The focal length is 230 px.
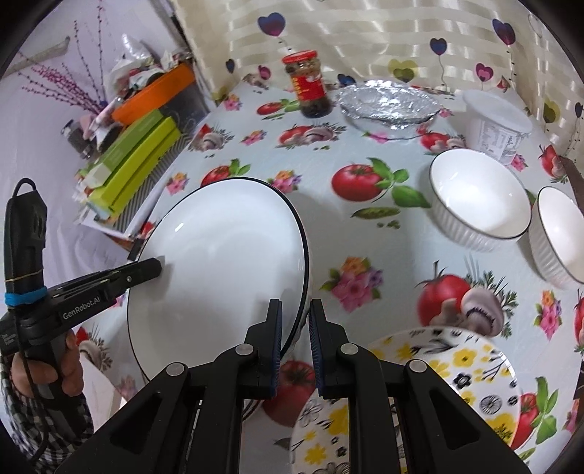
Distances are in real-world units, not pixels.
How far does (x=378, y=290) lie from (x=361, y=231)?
69 millimetres

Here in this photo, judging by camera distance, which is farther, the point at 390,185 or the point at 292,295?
the point at 390,185

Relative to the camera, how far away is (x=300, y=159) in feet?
1.077

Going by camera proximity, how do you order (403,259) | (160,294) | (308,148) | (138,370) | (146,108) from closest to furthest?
(160,294) → (403,259) → (138,370) → (308,148) → (146,108)

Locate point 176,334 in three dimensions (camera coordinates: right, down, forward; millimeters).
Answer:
(-95, 72, 158)

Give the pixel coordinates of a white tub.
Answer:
[496, 125]

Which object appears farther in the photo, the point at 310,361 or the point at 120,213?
the point at 120,213

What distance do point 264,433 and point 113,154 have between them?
577 millimetres

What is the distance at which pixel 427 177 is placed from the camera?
0.798 feet

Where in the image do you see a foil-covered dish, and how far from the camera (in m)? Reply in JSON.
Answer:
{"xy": [387, 104], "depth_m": 0.340}

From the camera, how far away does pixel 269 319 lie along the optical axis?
100mm

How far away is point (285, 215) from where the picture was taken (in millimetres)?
152

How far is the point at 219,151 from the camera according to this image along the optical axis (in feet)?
1.406

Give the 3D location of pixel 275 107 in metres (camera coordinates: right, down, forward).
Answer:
(-0.040, -0.340, 0.468)

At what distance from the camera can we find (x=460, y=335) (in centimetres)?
11.4

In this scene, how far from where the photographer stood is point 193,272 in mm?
178

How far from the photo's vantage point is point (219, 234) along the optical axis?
0.181m

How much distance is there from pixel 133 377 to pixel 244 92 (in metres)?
0.663

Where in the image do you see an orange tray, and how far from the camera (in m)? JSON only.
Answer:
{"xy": [152, 94], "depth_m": 0.404}

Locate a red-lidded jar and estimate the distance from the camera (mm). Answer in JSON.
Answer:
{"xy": [307, 85], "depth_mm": 326}

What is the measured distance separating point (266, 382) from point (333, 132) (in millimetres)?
378
